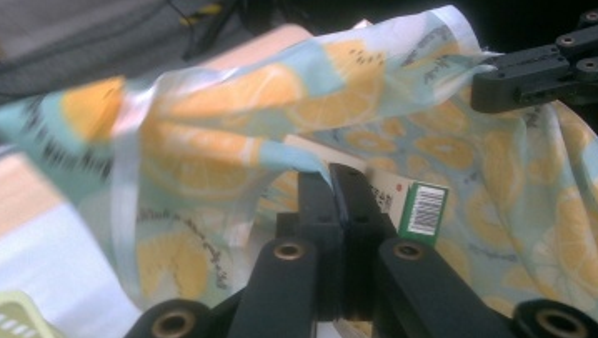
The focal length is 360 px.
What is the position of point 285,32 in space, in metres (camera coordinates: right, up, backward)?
(-0.022, 0.225, -0.596)

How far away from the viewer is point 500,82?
0.174 metres

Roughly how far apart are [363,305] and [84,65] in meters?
1.483

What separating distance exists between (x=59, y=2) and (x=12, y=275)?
1.504m

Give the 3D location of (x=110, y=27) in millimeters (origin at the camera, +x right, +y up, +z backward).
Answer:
(-734, 552, -1395)

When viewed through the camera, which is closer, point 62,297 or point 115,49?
point 62,297

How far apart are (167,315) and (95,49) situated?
5.042ft

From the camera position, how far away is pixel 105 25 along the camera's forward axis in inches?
54.92

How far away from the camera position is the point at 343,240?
0.081 m

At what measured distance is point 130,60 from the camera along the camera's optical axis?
1331mm

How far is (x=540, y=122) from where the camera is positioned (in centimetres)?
19.1

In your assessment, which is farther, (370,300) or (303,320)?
(370,300)

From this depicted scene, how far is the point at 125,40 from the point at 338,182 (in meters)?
1.528

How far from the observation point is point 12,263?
12.34 inches

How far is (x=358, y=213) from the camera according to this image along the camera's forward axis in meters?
0.086

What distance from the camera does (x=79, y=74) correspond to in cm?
125.2

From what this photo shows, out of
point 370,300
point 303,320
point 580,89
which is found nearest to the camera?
point 303,320
